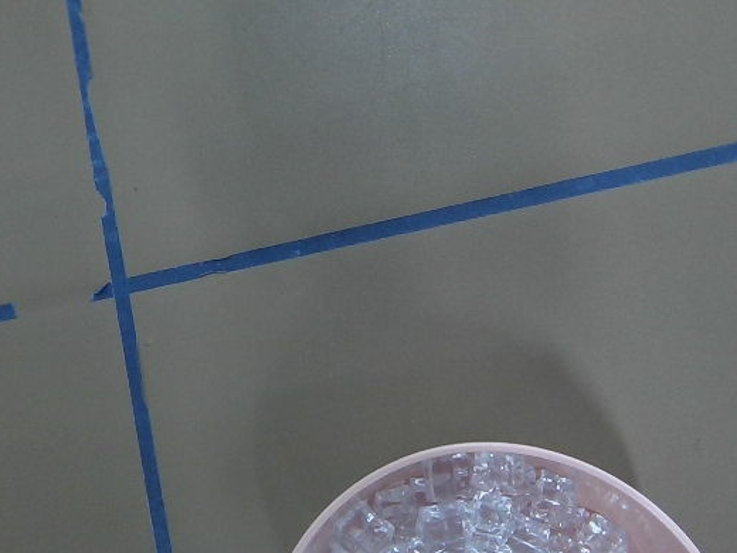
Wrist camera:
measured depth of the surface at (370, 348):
38 cm.
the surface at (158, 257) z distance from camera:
40 cm.
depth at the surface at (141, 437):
40 cm.
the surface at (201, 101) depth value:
40 cm.
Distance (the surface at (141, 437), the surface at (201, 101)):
21 cm.
